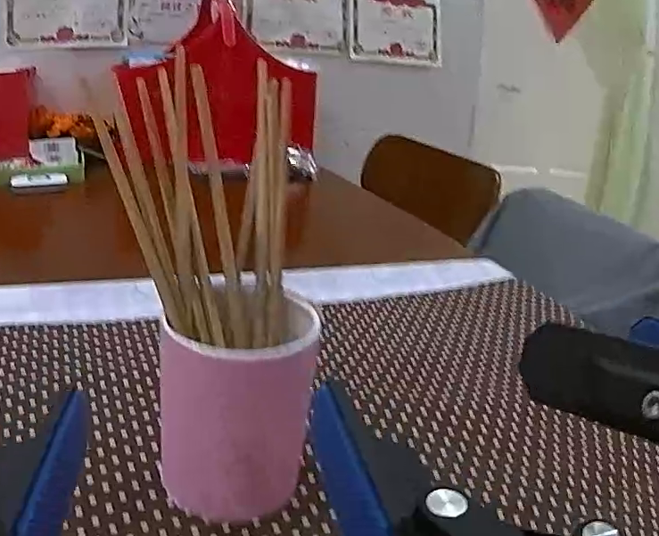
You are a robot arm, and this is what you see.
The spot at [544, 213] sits 78.8 centimeters from the camera.
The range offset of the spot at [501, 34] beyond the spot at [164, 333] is 136.2 centimeters.
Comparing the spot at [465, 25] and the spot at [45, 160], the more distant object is the spot at [465, 25].
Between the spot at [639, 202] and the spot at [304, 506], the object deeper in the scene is the spot at [639, 202].
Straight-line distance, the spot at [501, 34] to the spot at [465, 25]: 23.8 centimeters.
